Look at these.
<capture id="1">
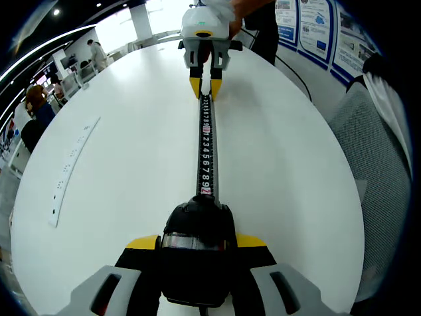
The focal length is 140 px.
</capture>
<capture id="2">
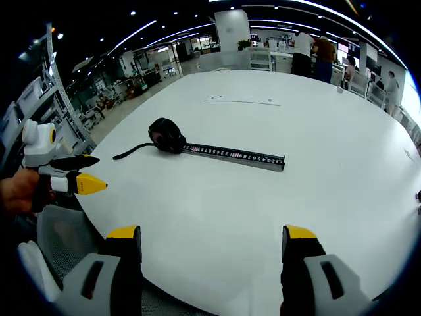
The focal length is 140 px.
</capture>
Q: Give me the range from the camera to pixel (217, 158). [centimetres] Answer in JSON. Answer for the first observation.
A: {"value_cm": 19.2}
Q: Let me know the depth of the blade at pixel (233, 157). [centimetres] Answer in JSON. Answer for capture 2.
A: {"value_cm": 29.1}
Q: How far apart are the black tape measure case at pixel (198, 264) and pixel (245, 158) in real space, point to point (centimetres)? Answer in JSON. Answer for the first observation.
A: {"value_cm": 15.6}
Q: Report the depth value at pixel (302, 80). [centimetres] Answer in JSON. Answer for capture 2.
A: {"value_cm": 65.5}
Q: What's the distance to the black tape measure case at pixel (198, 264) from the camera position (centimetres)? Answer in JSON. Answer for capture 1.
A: {"value_cm": 5.8}
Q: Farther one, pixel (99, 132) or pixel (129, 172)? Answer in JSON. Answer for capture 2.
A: {"value": "pixel (99, 132)"}
